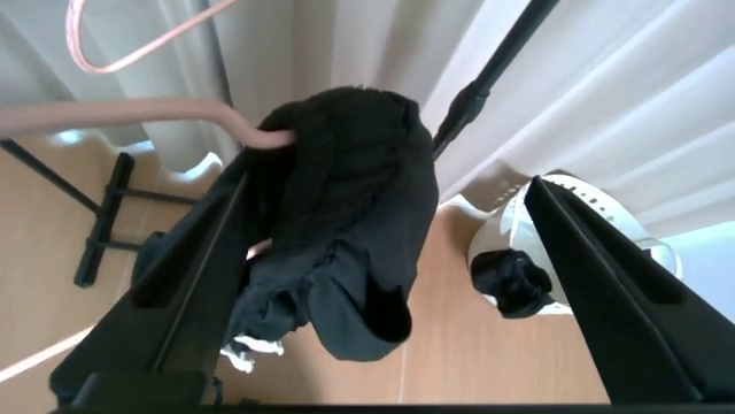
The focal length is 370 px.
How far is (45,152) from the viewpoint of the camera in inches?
40.32

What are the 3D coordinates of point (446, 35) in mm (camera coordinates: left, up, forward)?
(-129, 278, 603)

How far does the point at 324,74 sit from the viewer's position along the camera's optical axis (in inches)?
30.42

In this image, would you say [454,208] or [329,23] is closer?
[329,23]

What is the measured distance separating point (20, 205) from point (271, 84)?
0.770 metres

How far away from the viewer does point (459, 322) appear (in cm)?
113.1

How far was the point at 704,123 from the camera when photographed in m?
0.683

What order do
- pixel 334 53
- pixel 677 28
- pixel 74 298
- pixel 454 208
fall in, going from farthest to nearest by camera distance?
pixel 454 208, pixel 74 298, pixel 334 53, pixel 677 28

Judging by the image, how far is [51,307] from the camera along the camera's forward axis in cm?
91.8

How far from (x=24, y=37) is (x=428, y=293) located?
108.7cm

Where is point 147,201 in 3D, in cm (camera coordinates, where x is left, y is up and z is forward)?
(61.8, 1.5, 105.0)

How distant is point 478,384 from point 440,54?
0.916 meters

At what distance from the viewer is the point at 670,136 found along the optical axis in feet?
2.395

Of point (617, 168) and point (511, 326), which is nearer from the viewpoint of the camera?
point (617, 168)

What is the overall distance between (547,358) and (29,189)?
1566 millimetres

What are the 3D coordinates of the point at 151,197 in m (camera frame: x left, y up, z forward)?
(0.604, 0.028, 1.043)

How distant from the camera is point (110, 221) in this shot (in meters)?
1.002

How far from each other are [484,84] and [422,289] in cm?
83.8

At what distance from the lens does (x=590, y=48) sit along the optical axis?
589 millimetres

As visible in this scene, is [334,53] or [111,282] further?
[111,282]

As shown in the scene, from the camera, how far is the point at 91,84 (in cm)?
79.4

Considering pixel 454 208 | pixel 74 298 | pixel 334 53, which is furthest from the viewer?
pixel 454 208

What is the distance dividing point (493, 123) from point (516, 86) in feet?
0.390
